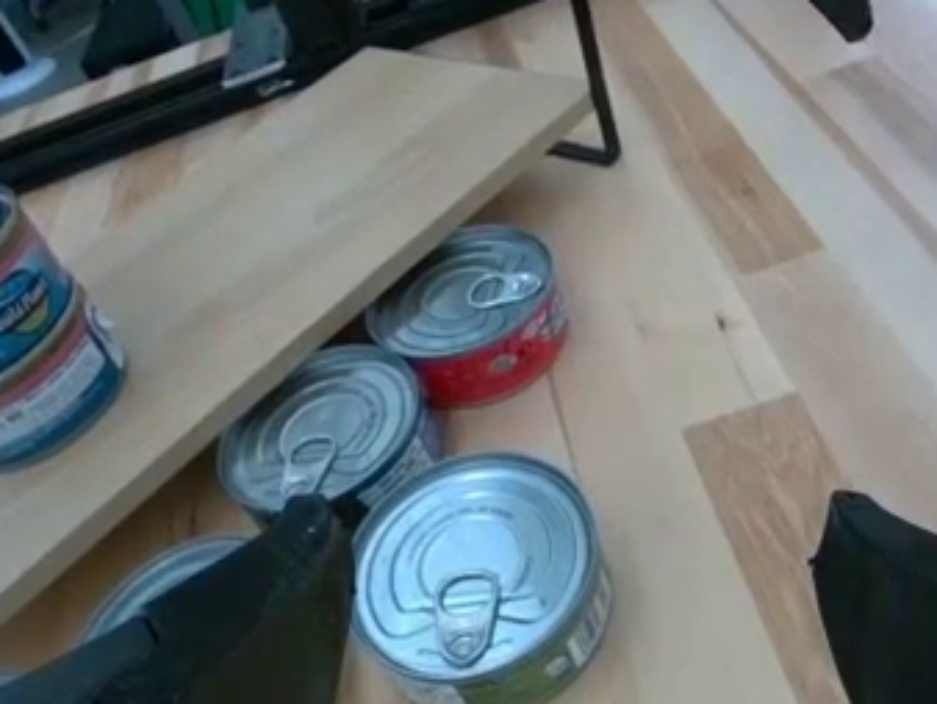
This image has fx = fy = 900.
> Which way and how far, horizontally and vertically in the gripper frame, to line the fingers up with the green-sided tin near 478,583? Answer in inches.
left by 0.7 in, down by 4.0 in
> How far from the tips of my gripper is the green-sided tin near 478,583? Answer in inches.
7.3 in
